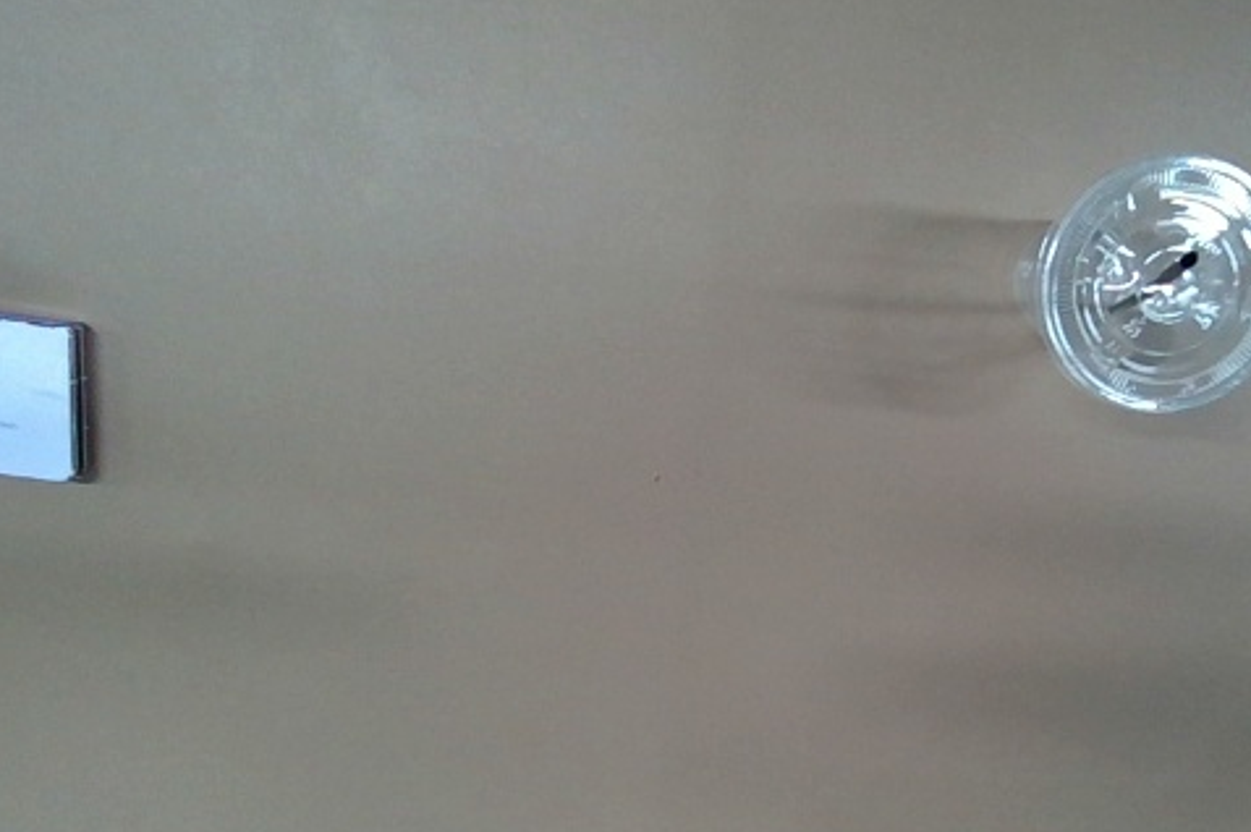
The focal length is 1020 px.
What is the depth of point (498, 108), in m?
0.510
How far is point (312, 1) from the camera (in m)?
0.498
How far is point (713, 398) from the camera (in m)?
0.545
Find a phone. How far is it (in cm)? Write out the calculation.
Location: (6, 393)
Endpoints: (8, 478), (14, 316)
Size in pixels = √((14 - 8)² + (478 - 316)²) = 162 px
Actual size ≈ 8.7 cm
Depth = focal length · actual size / size in pixels = 1020 · 8.7 / 162 = 54.8 cm
